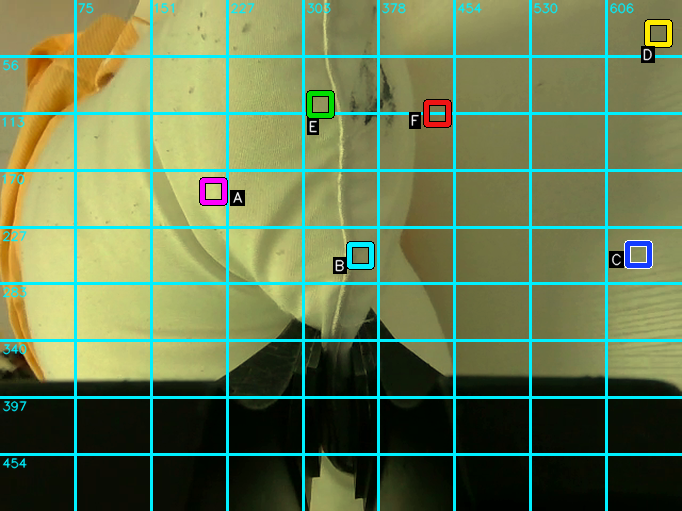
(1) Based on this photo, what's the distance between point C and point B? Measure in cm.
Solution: ~15.9 centimetres.
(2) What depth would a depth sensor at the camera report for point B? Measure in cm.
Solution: ~11.4 centimetres.
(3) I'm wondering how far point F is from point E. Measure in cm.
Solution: ~16.2 centimetres.
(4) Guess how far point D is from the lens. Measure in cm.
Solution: ~17.7 centimetres.
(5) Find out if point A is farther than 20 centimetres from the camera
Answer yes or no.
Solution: No.
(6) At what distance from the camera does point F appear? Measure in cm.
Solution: ~25.9 centimetres.
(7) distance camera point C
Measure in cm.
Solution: ~19.6 centimetres.
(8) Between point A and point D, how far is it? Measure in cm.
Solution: ~19.5 centimetres.
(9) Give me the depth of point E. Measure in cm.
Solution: ~11.8 centimetres.
